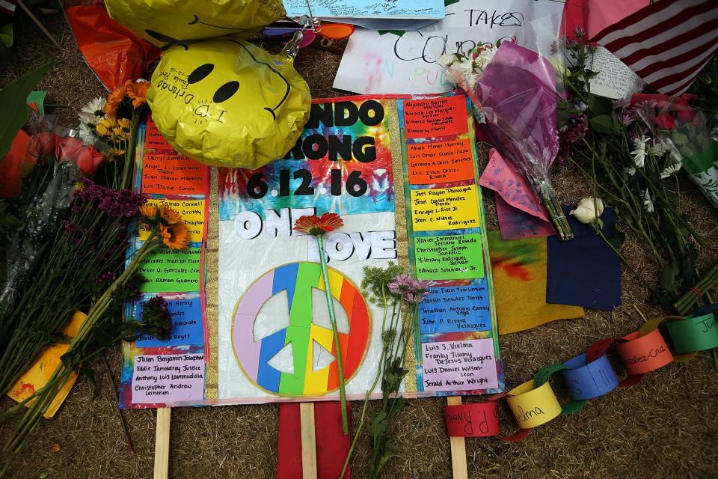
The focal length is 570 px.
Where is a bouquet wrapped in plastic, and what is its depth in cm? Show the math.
Position in the image: (516, 111)
Endpoints: (485, 43), (571, 236)
Size in pixels = sqrt((571 - 485)^2 + (236 - 43)^2) = 211 px
Actual size: about 41.5 cm
Depth = focal length * actual size / size in pixels = 570 * 41.5 / 211 = 112.1 cm
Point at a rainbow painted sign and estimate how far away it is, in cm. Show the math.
Position in the image: (299, 331)
Endpoints: (247, 374), (356, 287)
Size in pixels = sqrt((356 - 247)^2 + (374 - 287)^2) = 139 px
Actual size: about 27.3 cm
Depth = focal length * actual size / size in pixels = 570 * 27.3 / 139 = 111.9 cm
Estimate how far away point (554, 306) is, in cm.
115.0
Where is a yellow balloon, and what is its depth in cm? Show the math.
Position in the image: (229, 102)
Endpoints: (149, 87), (308, 117)
Size in pixels = sqrt((308 - 149)^2 + (117 - 87)^2) = 162 px
Actual size: about 28.5 cm
Depth = focal length * actual size / size in pixels = 570 * 28.5 / 162 = 100.3 cm
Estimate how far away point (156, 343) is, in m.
1.127
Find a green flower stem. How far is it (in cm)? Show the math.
Position in the image: (334, 331)
Endpoints: (319, 234), (348, 433)
Size in pixels = sqrt((348 - 319)^2 + (433 - 234)^2) = 201 px
Actual size: about 38.3 cm
Depth = focal length * actual size / size in pixels = 570 * 38.3 / 201 = 108.6 cm
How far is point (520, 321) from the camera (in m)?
1.145
